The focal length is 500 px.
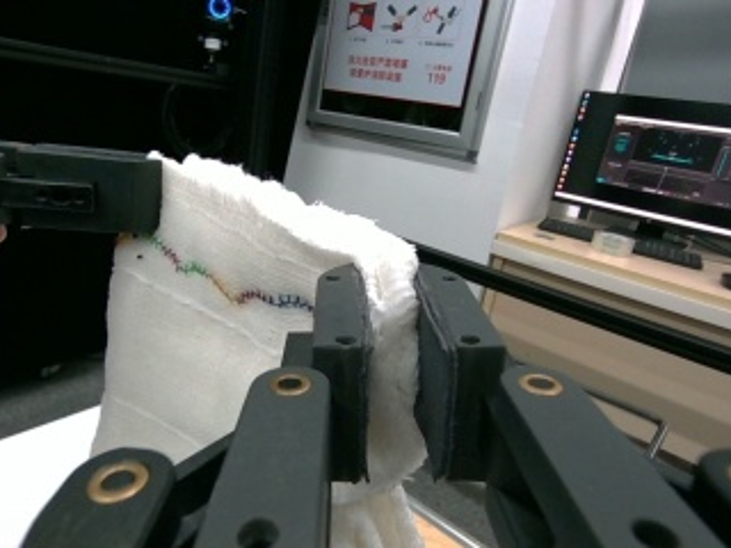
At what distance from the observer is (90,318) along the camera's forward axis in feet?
5.225

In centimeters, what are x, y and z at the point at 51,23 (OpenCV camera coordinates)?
(-71.0, -56.6, 108.0)

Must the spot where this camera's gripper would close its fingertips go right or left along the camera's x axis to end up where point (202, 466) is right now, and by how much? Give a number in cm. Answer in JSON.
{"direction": "left", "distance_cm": 2.6}

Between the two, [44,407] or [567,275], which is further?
[44,407]

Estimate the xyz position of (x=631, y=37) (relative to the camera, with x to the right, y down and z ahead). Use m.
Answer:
(0.879, -0.784, 1.673)

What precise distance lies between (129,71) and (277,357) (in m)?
1.348

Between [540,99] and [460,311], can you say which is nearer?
[460,311]

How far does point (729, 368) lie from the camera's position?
86.4 centimetres

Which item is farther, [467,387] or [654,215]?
[654,215]

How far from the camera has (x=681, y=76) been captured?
161.0 centimetres

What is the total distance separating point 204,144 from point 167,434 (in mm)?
1497

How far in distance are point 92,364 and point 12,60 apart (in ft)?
3.477

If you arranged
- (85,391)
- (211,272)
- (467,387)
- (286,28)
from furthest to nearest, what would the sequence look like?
(85,391) > (286,28) > (211,272) > (467,387)

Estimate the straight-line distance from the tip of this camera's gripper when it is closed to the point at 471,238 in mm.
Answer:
1357

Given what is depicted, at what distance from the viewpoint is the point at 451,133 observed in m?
1.408

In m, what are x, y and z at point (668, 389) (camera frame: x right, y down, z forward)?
(0.736, 0.281, 1.234)

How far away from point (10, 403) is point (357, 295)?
1.795m

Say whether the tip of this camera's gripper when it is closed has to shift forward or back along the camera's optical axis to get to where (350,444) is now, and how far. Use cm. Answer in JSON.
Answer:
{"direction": "back", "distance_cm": 3.4}

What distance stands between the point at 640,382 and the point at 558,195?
0.677 meters

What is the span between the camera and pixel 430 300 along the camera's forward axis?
3.72 inches

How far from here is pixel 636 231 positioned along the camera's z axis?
163.1 cm

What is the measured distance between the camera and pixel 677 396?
1.225 metres

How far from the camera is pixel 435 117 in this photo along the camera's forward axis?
1432 mm

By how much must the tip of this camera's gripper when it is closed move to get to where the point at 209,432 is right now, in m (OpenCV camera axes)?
(-0.048, 0.037, 0.026)

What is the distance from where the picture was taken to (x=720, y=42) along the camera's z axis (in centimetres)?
154.0

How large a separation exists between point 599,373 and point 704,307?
311mm

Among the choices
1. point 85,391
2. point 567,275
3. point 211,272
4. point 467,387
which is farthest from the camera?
point 85,391
